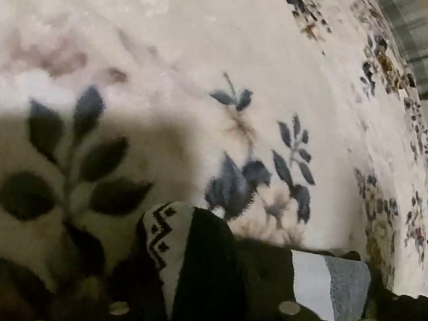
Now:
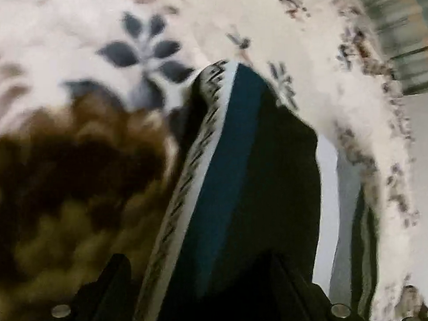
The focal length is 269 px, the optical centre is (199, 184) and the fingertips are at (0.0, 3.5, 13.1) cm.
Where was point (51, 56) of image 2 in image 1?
out of view
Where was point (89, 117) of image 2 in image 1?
out of view
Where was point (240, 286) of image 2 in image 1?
out of view
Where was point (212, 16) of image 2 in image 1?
[188, 67]
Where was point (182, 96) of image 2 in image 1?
[129, 242]
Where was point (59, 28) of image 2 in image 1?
out of view
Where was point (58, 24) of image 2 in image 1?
out of view
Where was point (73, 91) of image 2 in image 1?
out of view
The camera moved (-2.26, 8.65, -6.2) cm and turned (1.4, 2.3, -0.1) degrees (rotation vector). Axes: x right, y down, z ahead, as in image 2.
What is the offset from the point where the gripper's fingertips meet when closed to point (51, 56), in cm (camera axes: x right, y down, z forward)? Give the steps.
Same point in image 1: out of view, so can't triangulate
Depth: about 11.7 cm
Right of the camera: about -8.0 cm
Down from the camera: about -6.9 cm
Offset = (right, down, depth) - fingertips = (-8.0, -6.9, 11.7) - (0.0, 3.5, 13.1) = (-8.0, -10.4, -1.4) cm
Between the fingers? no
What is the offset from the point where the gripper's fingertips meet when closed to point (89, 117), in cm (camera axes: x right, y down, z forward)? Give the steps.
Same point in image 1: out of view, so can't triangulate
Depth: about 12.9 cm
Right of the camera: about -5.7 cm
Down from the camera: about -3.5 cm
Offset = (right, down, depth) - fingertips = (-5.7, -3.5, 12.9) - (0.0, 3.5, 13.1) = (-5.7, -7.0, -0.2) cm
Between the fingers? no
